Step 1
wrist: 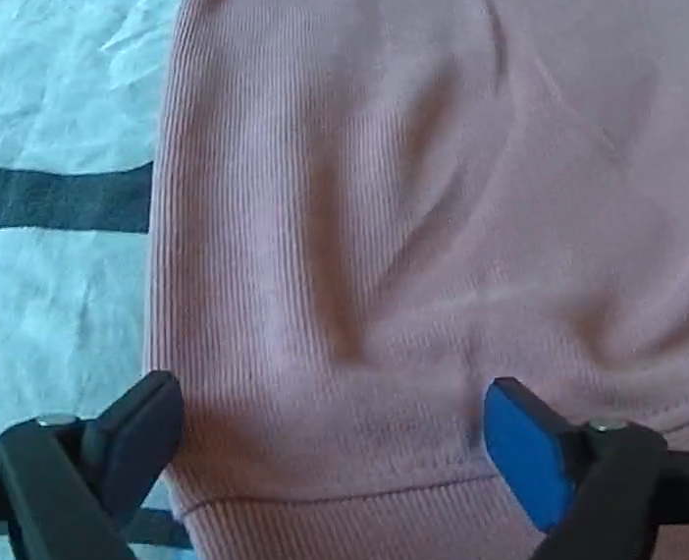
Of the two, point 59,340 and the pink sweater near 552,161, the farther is the pink sweater near 552,161.
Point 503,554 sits 14.1 cm from the camera.
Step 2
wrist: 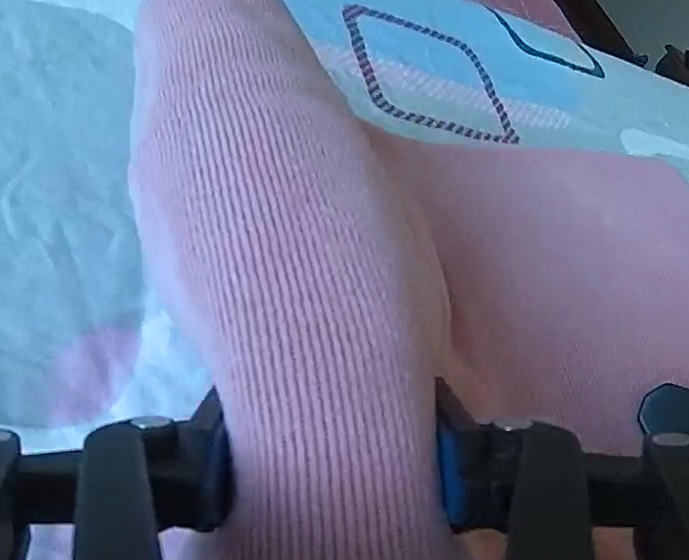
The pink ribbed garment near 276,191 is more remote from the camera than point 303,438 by 2.7 cm.
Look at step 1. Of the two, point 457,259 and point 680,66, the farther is point 680,66.
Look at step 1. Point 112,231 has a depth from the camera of 18.8 cm.
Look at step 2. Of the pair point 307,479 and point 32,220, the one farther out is point 32,220.
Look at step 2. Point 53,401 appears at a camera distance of 20.2 cm.
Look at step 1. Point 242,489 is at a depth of 14.3 cm.
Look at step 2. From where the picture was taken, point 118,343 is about 22.4 cm away.
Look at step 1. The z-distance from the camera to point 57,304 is 17.2 cm.
